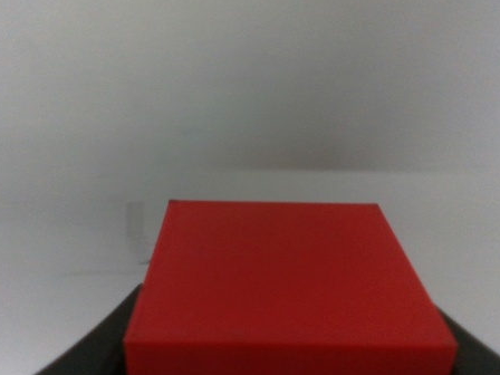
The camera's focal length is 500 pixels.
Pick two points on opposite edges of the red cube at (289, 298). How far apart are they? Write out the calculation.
Real span ≈ 5.6 cm
Opposite edges: (138, 298), (429, 298)
Apparent span = 429 − 138 = 291 px
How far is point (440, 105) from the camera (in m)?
0.176
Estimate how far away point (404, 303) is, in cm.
9.5
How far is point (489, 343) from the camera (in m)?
0.201
